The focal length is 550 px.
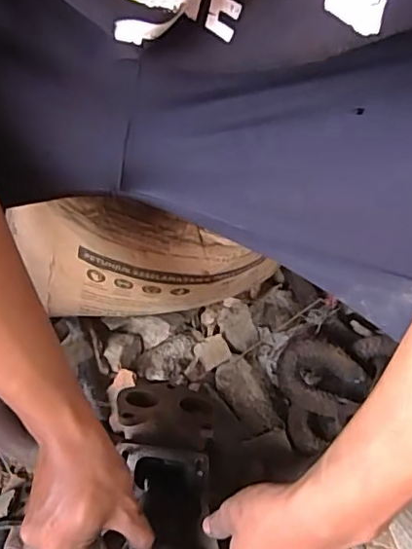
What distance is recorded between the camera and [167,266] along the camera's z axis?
52.7 centimetres

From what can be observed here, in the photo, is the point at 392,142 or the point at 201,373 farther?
the point at 201,373

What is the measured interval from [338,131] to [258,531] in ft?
0.844

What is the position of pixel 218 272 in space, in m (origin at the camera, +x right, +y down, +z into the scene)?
(0.011, 0.000, 0.537)

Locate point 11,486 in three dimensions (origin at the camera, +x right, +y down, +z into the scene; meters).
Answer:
(-0.217, 0.235, 0.569)

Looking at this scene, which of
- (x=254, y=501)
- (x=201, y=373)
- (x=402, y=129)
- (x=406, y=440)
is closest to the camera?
(x=406, y=440)

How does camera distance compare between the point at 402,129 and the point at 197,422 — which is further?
the point at 197,422

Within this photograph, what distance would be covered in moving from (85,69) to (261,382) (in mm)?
406

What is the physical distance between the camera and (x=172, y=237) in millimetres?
519

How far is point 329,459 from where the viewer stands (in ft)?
1.063

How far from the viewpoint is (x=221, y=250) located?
52.7cm

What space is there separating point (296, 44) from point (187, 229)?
0.266 metres

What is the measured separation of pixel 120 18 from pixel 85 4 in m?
0.016

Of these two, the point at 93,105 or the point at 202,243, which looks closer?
the point at 93,105

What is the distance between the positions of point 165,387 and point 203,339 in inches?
4.01

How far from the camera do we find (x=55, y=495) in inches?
14.80

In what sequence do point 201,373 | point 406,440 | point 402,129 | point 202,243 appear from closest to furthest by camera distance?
1. point 406,440
2. point 402,129
3. point 202,243
4. point 201,373

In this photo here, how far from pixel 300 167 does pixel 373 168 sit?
0.133 ft

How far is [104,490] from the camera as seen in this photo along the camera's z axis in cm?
38.1

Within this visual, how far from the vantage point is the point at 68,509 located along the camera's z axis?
1.216 feet

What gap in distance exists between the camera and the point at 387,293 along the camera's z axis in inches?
13.89

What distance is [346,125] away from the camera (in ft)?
1.094

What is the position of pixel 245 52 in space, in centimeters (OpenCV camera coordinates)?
(1.8, -10.8, 29.5)
